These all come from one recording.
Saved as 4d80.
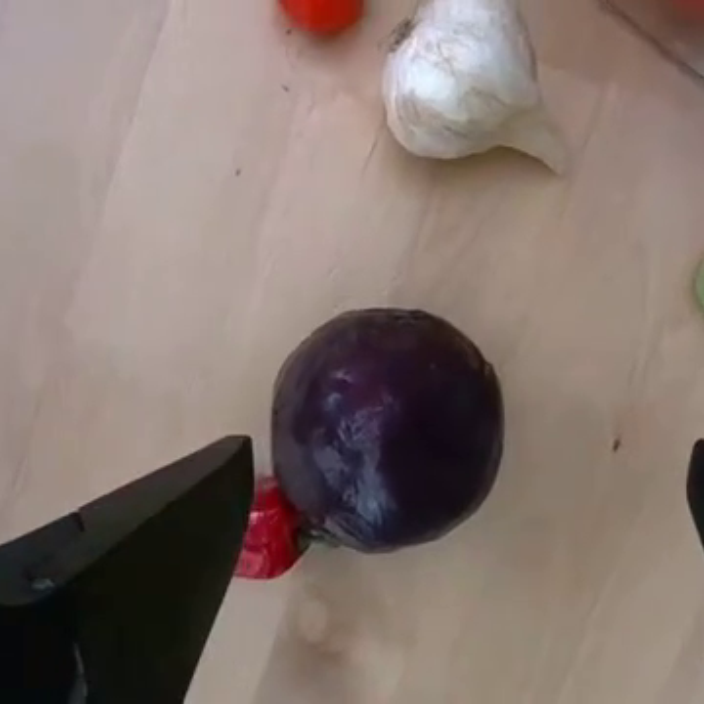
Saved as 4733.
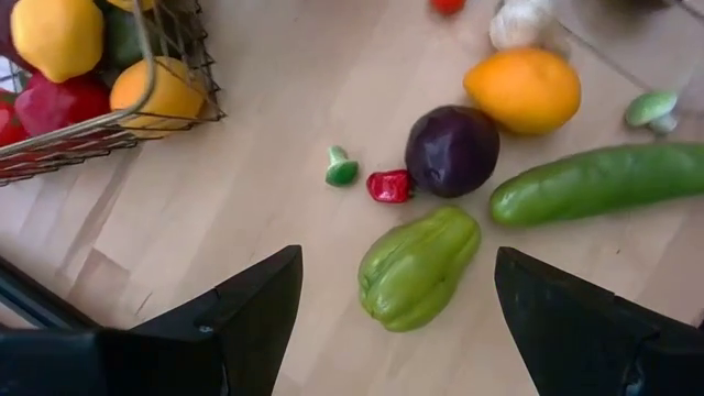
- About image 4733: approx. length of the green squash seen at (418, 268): 10 centimeters.
